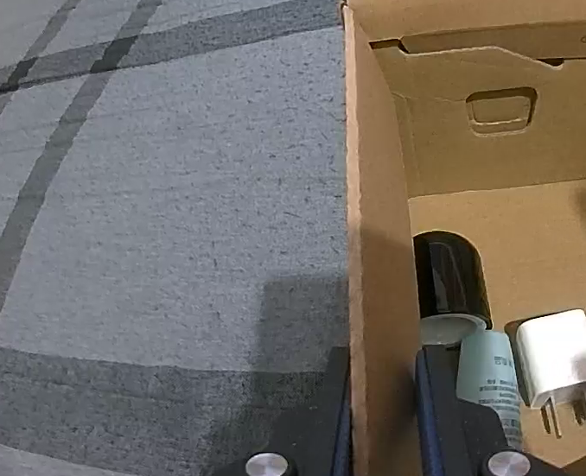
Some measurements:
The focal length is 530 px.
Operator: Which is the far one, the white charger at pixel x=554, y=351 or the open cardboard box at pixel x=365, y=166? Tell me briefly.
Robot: The white charger, I'd say.
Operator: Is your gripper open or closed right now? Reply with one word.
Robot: Open
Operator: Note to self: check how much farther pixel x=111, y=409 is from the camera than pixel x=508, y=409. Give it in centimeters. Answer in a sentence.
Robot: My estimate is 6.8 cm.
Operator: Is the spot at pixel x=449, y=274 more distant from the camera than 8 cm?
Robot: Yes
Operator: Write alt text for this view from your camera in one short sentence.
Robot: A gripper at the side of an open cardboard box holding a few small items, on a grey striped cloth.
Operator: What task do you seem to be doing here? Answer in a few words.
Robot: Moving items into or out of a box
